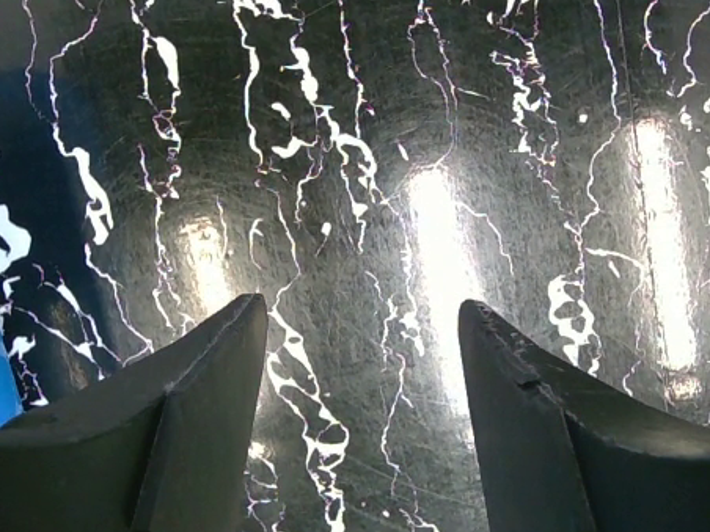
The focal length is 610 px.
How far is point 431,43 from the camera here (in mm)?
322

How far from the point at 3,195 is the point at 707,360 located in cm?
41.2

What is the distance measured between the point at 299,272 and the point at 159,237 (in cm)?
7.8

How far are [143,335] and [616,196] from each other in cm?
27.7

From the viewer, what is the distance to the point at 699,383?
36.6 cm

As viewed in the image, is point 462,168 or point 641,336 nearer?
point 462,168

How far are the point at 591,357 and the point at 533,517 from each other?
0.974 feet

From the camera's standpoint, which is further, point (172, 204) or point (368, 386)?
point (368, 386)

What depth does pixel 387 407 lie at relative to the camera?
360 mm

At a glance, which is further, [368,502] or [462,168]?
[368,502]

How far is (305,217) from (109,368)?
13.9 centimetres

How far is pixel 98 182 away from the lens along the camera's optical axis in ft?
1.076

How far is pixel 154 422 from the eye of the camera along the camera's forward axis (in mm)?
78

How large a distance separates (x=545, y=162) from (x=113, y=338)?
26.0 centimetres

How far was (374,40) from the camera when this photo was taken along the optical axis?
320mm

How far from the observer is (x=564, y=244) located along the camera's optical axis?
0.346 metres

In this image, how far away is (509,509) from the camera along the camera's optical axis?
0.101m

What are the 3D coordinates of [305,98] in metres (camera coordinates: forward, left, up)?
(0.324, 0.026, 0.090)

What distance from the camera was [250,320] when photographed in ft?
0.434

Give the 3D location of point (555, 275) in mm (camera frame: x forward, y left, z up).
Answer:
(349, -115, -5)

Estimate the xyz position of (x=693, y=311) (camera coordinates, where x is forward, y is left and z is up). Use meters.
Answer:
(0.357, -0.201, -0.027)
